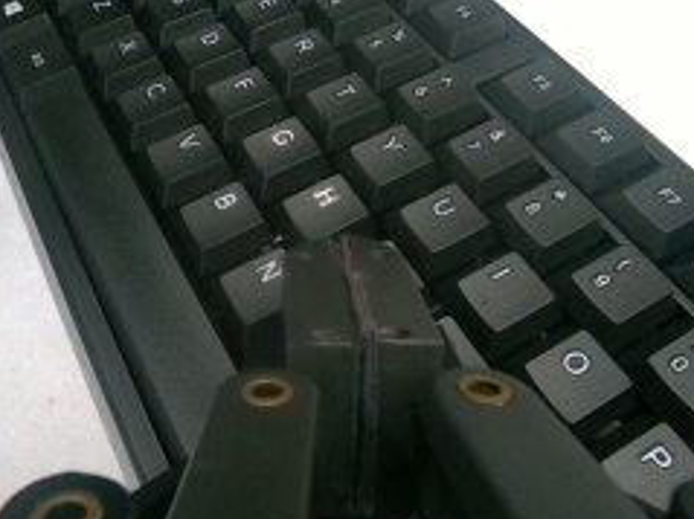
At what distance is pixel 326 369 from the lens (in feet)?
0.248

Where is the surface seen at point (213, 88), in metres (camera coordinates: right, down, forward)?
(-0.031, -0.040, 0.144)

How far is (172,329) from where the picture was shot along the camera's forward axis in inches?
4.54

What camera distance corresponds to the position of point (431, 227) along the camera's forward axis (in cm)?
12.6

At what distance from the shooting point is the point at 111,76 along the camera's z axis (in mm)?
147

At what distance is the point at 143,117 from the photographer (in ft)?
0.460

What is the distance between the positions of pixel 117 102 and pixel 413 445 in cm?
10.7

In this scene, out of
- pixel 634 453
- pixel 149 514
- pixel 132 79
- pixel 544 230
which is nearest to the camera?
pixel 149 514

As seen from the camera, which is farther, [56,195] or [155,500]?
[56,195]

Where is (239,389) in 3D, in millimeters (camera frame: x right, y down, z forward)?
(-12, 14, 69)

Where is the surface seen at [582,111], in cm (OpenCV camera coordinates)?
(5.2, -3.3, 14.7)

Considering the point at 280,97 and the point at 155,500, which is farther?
the point at 280,97

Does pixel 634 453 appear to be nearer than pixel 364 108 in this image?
Yes

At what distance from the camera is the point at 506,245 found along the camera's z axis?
0.131 metres

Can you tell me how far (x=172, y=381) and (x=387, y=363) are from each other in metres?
0.051

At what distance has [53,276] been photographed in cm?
13.9

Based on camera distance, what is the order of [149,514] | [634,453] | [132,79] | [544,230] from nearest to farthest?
[149,514]
[634,453]
[544,230]
[132,79]

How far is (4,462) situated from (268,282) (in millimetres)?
63

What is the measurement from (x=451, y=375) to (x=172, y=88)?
10.4cm

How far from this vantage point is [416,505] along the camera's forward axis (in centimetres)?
8.0

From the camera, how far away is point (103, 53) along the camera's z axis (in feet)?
0.494

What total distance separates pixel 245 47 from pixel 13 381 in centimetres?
9.6

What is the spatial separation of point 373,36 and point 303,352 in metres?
0.103
